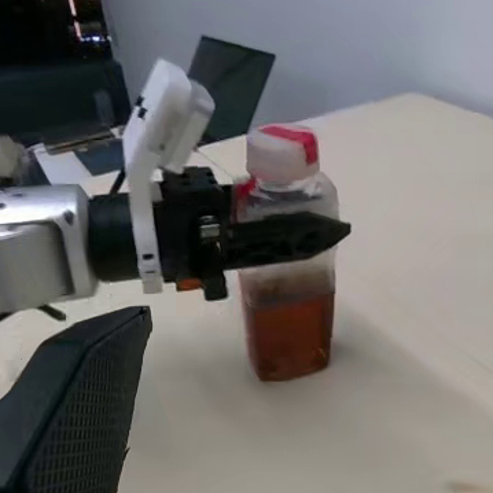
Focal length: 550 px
Query: Image-space vertical direction of the bottle near column 290, row 295 relative to the cap near column 280, row 151: up or down?
Result: down
Query: Is the gripper opening of 2 cm too narrow to fit around the cap near column 280, row 151? (yes/no)
Result: yes
